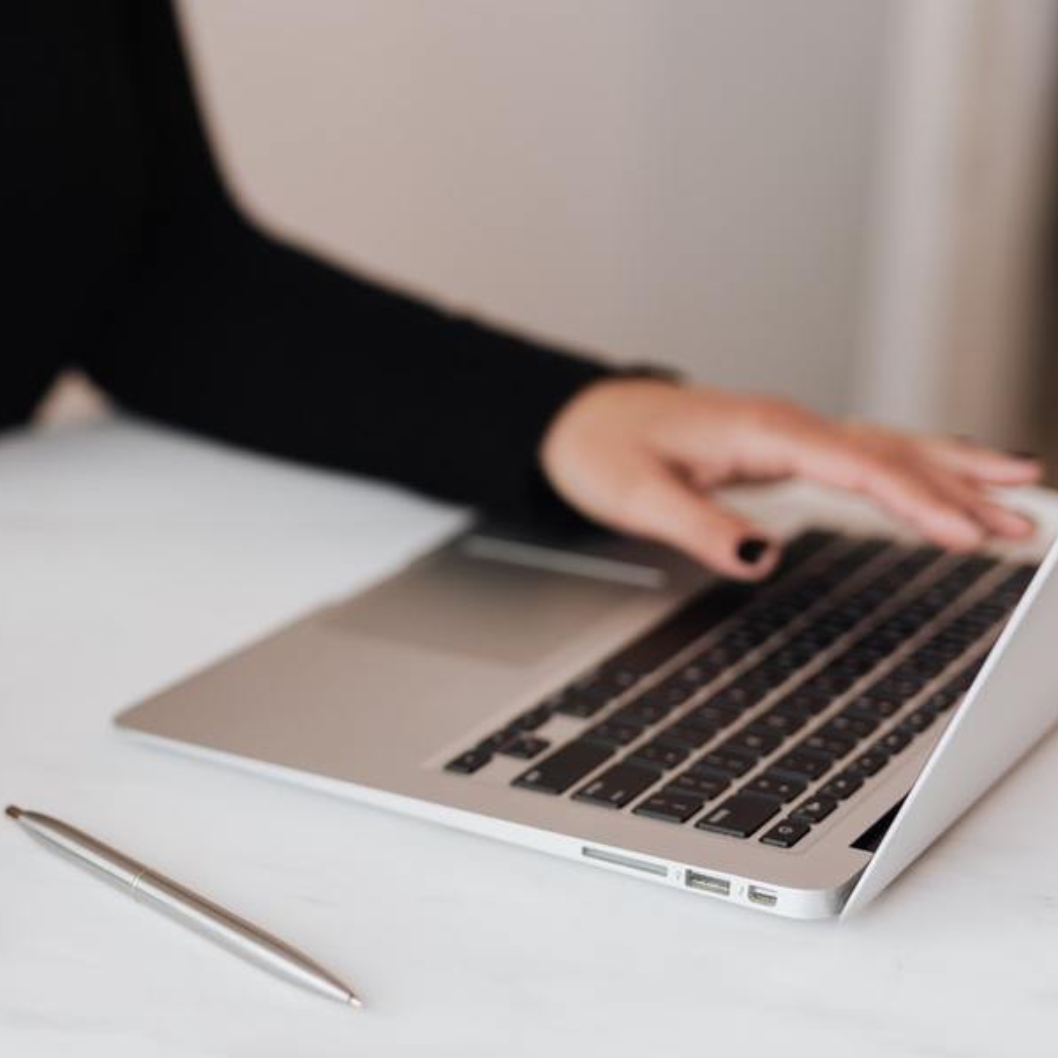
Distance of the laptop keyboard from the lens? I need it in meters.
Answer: The laptop keyboard sits 1.025 meters from the camera.
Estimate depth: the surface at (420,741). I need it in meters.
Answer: The camera sees the surface at (420,741) at a depth of 0.993 meters.
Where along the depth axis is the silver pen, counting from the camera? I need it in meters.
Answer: In camera coordinates, the silver pen has a depth of 0.895 meters.
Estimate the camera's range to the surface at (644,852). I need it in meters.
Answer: In this image, the depth of the surface at (644,852) is roughly 0.907 meters.
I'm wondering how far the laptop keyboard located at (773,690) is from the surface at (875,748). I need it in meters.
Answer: In the real scene, the surface at (875,748) and the laptop keyboard located at (773,690) are separated by 0.058 meters, point to point.
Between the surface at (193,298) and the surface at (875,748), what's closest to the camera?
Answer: Of the surface at (193,298) and the surface at (875,748), the camera is closer to the surface at (875,748).
